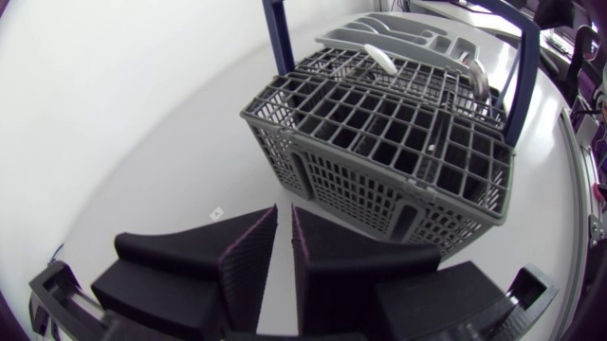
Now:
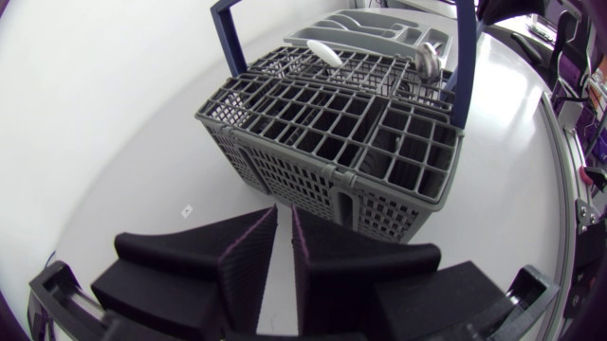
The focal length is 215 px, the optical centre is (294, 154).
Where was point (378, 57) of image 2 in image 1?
[430, 68]
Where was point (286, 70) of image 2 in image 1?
[339, 73]
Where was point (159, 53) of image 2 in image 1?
[183, 45]
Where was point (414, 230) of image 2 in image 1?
[468, 242]
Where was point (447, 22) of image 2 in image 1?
[473, 31]
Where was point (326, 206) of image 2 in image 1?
[382, 216]
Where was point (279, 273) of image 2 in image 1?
hidden
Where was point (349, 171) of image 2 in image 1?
[429, 187]
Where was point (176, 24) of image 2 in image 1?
[201, 16]
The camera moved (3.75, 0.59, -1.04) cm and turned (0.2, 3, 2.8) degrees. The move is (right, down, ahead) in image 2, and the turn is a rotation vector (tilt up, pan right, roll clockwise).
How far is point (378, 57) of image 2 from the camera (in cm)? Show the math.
In image 1: (430, 68)
Lens distortion: too large to triangulate
Estimated depth ≈ 18.6 cm
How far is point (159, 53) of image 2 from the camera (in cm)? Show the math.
In image 1: (183, 45)
Lens distortion: too large to triangulate
Estimated depth ≈ 46.3 cm
